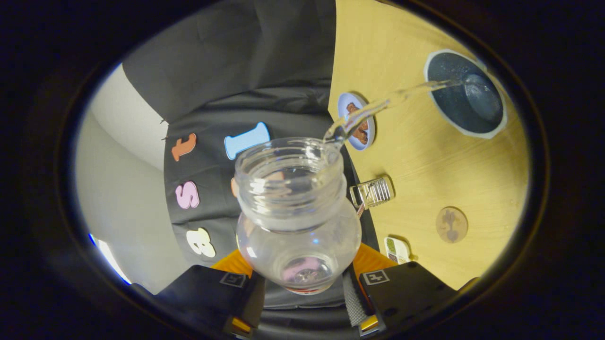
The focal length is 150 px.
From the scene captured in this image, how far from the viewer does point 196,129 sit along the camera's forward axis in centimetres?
91.3

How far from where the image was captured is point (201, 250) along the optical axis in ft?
2.389

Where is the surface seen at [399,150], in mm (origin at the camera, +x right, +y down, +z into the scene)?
(203, -65, 294)

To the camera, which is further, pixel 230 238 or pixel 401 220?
pixel 230 238

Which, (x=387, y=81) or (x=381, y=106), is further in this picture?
(x=381, y=106)

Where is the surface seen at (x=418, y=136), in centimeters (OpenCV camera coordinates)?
(20.5, -8.4, 22.4)

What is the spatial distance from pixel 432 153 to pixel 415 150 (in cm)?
4.6

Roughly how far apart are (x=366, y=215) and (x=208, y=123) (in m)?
1.209

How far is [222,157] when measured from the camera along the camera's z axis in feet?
2.733

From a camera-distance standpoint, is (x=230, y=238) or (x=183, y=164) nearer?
(x=230, y=238)

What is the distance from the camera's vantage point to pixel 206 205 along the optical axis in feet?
2.550

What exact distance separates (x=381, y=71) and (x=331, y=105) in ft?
1.288

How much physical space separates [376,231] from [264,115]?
90.1 centimetres

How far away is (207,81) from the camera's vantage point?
0.662 m

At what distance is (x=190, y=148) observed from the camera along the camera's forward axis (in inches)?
35.26

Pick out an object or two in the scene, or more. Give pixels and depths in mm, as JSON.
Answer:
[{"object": "table", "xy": [425, 165], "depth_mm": 226}]

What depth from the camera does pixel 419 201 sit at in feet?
0.847

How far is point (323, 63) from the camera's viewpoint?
693mm
